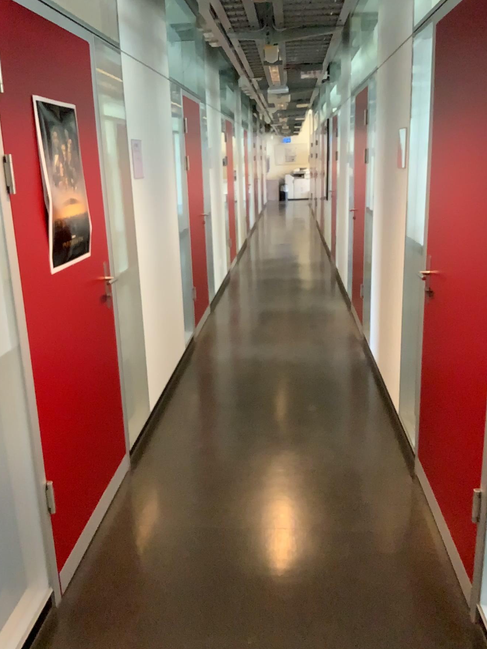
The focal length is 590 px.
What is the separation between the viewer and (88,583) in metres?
2.30

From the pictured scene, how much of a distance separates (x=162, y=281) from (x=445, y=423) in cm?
237

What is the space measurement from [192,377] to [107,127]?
2.00 meters

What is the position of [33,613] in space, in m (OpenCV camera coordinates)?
(-0.72, 0.99, 2.04)

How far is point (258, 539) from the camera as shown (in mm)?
2525

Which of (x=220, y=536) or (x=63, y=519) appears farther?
(x=220, y=536)

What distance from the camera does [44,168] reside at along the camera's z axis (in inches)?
81.5

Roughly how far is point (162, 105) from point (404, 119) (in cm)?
169

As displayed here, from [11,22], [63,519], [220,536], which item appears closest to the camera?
[11,22]

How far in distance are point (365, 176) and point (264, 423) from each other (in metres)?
2.16

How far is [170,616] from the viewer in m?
2.13

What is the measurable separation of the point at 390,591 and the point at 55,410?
142cm

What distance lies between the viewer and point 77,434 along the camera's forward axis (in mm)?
2414

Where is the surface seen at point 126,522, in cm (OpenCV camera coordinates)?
(-52, 89, 265)

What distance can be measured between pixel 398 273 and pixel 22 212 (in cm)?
226

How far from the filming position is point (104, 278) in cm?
292

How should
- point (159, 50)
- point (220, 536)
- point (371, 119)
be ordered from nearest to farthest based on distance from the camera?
point (220, 536) < point (159, 50) < point (371, 119)

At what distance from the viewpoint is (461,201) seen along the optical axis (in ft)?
6.81

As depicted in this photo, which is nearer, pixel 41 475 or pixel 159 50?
pixel 41 475

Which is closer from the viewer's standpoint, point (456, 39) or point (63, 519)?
point (456, 39)

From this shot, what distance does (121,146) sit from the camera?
321 cm

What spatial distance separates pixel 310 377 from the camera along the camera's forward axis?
14.2 feet

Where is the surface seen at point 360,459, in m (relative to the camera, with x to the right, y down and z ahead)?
(0.62, 0.72, 3.15)
